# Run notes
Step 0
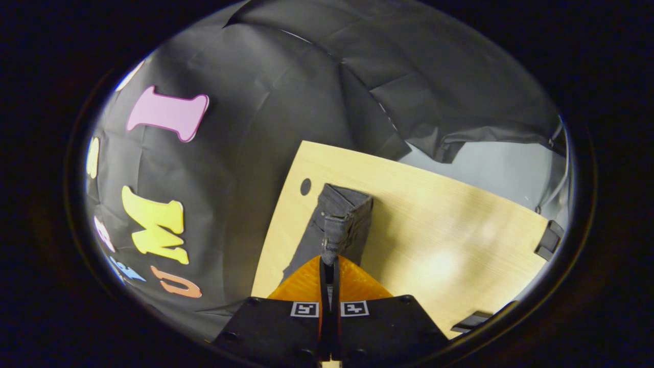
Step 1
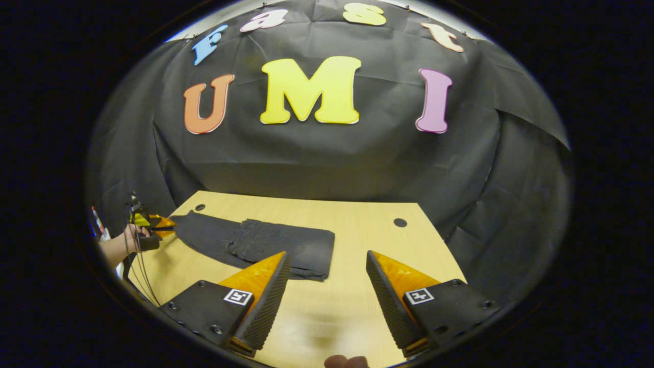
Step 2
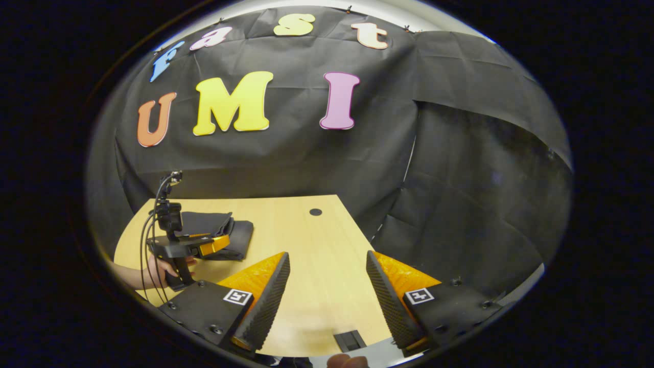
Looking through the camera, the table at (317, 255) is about 460 mm away.
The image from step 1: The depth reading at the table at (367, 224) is 564 mm.
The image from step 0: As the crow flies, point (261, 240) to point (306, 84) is 714 mm.
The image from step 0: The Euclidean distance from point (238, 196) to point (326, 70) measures 600 mm.
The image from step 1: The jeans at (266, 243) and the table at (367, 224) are 353 mm apart.
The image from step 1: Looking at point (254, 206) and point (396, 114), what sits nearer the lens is point (396, 114).
